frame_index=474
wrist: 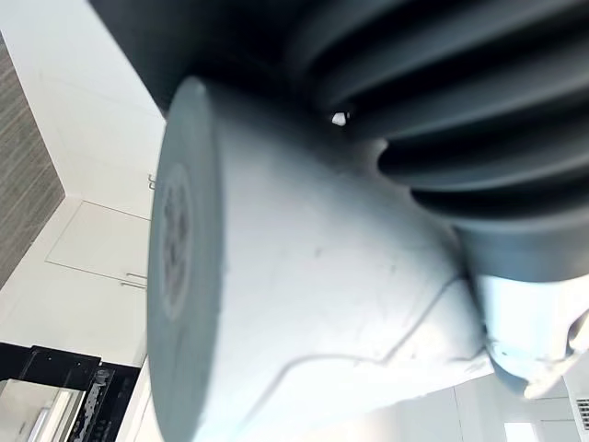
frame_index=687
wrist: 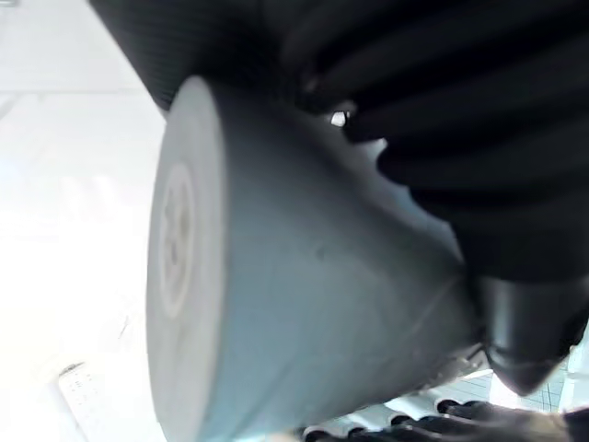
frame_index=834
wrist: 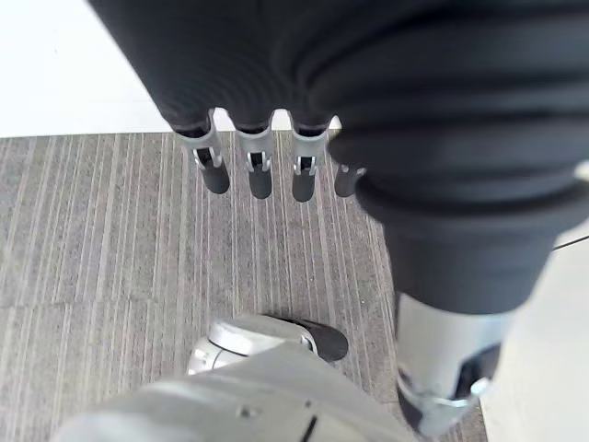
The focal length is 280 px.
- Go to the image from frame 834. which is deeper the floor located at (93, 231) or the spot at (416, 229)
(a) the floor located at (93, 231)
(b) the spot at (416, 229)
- (a) the floor located at (93, 231)
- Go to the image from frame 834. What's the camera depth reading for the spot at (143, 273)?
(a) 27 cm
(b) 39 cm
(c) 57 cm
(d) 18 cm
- (c) 57 cm
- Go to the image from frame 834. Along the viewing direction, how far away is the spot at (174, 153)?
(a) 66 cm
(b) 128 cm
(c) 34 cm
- (a) 66 cm
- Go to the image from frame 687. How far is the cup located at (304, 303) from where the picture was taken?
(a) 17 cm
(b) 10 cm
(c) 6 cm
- (c) 6 cm
